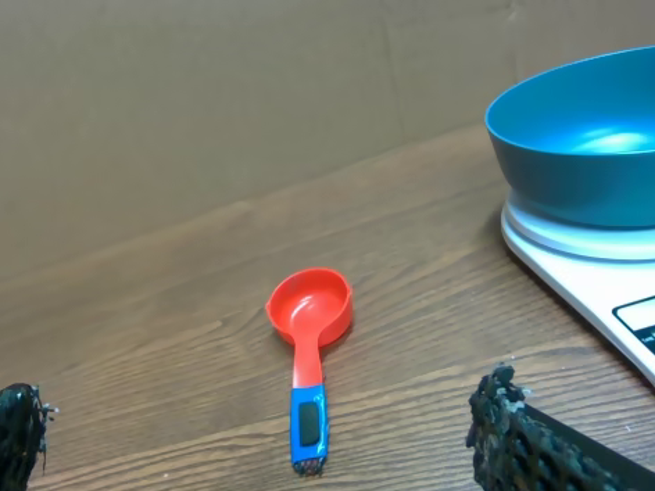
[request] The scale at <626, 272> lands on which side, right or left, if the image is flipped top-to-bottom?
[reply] right
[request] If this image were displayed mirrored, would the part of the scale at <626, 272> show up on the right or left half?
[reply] left
